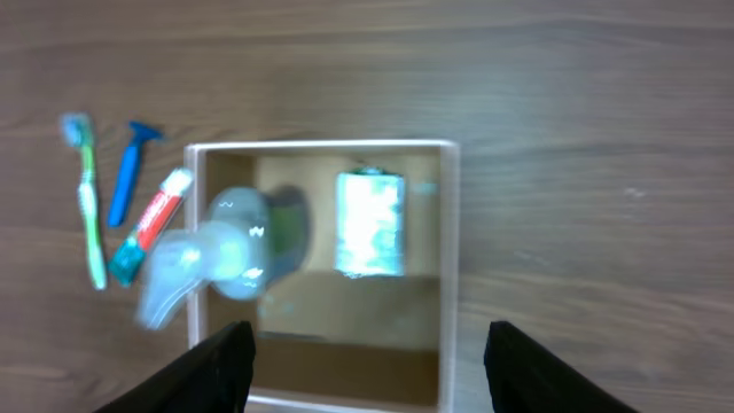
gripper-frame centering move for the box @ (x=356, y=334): Left by 0.9 centimetres and down by 18.9 centimetres
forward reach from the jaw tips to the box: 20.0 centimetres
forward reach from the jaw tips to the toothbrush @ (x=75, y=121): 31.4 centimetres
